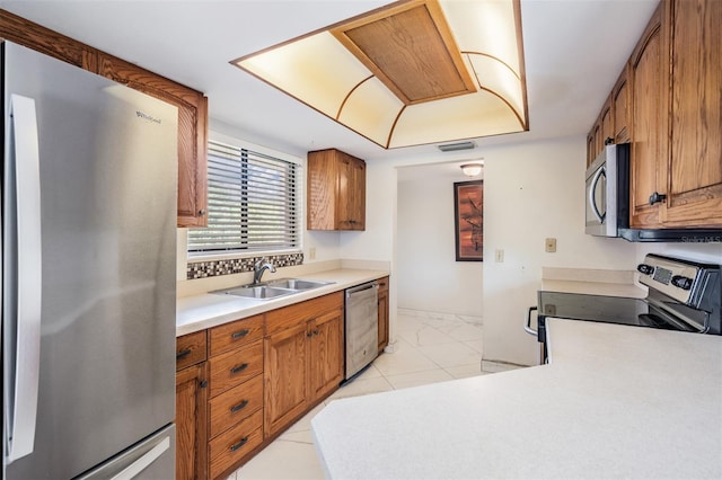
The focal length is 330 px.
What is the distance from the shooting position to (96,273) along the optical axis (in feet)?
3.36

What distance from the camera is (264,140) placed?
278 centimetres

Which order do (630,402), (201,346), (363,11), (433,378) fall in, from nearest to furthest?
(630,402)
(363,11)
(201,346)
(433,378)

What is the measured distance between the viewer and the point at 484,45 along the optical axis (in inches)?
72.5

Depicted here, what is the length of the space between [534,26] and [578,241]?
6.71 feet

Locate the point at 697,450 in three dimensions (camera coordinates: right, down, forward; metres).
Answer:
(0.62, 0.39, 0.60)

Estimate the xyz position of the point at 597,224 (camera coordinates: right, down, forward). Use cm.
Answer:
(131, -8, 181)

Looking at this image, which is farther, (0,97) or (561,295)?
(561,295)

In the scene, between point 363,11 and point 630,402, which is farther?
point 363,11

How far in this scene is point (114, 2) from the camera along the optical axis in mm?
1157

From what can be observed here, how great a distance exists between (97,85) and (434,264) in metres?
4.55

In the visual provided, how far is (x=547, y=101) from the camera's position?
2.03 meters

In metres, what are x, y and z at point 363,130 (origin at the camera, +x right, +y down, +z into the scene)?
(0.02, -0.92, 2.72)

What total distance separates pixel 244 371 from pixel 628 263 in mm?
2917

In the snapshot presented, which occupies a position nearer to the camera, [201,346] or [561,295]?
[201,346]

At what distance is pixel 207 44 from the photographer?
1.42 m

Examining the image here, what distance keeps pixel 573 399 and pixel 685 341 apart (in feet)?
2.63

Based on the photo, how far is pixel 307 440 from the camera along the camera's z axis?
6.83 ft

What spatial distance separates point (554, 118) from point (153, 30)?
7.97ft

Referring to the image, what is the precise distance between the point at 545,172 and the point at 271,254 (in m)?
2.50

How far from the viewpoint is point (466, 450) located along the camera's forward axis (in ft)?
1.97

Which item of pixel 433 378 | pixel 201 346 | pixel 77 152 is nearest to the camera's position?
pixel 77 152

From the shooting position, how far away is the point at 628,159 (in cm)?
140
